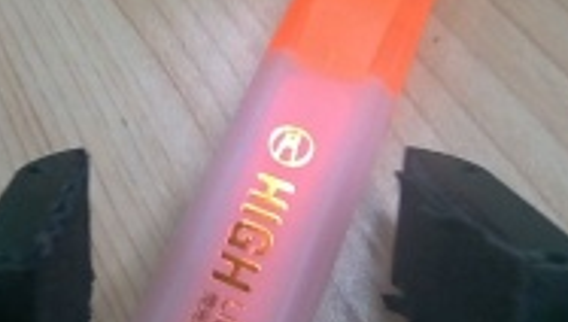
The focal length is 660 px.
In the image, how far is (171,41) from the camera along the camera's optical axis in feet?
0.430

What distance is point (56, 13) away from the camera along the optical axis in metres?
0.133

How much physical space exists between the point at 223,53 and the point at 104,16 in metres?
0.027

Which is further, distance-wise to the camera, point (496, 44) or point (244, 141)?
point (496, 44)

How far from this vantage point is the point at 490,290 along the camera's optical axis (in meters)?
0.075

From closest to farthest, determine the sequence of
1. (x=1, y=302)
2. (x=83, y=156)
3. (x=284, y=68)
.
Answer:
(x=1, y=302)
(x=83, y=156)
(x=284, y=68)

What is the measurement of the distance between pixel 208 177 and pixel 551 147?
61 millimetres

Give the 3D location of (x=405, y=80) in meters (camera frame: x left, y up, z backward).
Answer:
(-0.022, 0.015, -0.129)

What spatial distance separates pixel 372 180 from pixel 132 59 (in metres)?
0.052

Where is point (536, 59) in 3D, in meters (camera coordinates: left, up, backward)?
(-0.046, 0.019, -0.132)

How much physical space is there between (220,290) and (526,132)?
64mm

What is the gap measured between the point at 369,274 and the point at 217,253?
0.092 feet

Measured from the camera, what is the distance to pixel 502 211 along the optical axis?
0.262 feet

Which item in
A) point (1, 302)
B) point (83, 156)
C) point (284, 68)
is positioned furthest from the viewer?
point (284, 68)

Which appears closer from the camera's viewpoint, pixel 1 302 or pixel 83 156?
pixel 1 302

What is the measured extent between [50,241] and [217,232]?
34 mm

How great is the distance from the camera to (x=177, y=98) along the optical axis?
12.5 cm

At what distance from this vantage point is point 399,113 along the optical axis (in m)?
0.126

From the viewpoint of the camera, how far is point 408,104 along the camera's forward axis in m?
0.126

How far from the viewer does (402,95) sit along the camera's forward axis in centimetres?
12.7

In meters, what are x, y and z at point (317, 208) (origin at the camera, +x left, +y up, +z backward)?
(-0.005, -0.007, -0.104)

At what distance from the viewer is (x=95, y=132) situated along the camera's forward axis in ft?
0.399
